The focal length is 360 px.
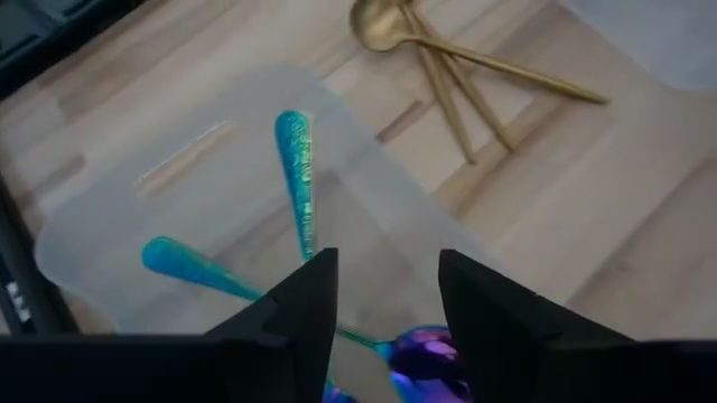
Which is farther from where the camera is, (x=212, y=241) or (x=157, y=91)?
(x=157, y=91)

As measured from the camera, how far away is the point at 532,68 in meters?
0.24

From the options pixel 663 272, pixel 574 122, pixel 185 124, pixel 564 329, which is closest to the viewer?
pixel 564 329

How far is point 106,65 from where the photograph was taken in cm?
28.0

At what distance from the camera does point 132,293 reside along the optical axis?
21.8 centimetres

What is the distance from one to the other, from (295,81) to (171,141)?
0.313 ft

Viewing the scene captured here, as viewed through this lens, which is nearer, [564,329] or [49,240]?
[564,329]

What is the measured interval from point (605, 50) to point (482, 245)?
164mm

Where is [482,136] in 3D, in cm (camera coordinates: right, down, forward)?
(7.7, -4.4, 23.0)

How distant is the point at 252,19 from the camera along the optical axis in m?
0.28

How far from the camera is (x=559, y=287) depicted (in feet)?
0.64

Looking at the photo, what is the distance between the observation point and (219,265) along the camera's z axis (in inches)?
8.46

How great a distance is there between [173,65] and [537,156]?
0.27 meters

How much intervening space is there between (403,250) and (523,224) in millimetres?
71

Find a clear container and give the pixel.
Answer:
[112,224]

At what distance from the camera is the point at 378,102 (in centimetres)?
24.5

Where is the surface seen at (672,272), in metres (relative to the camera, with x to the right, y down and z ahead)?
(0.167, 0.036, 0.192)

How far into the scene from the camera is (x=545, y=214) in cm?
20.9
